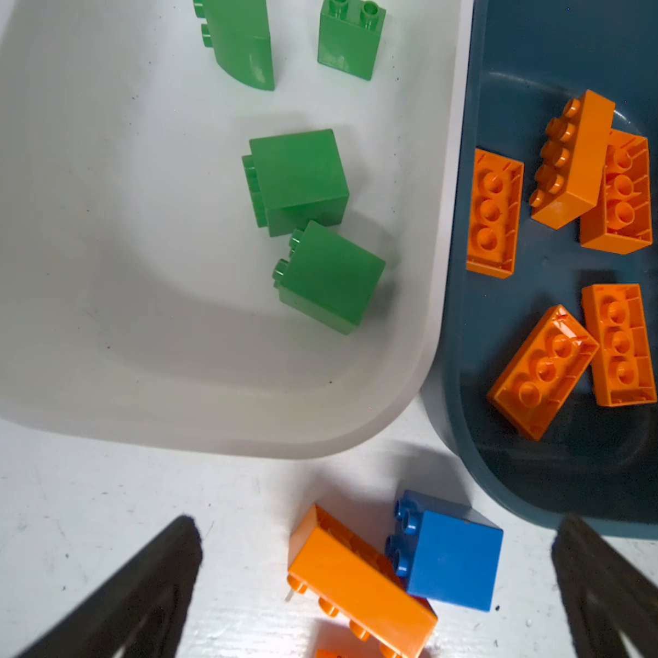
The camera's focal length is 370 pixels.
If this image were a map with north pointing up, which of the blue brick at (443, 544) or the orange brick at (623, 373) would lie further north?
the orange brick
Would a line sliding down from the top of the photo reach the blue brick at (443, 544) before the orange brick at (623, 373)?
no
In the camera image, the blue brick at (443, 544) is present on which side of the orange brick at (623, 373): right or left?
left
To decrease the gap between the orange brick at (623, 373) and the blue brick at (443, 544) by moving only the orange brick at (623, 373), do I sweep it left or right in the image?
left
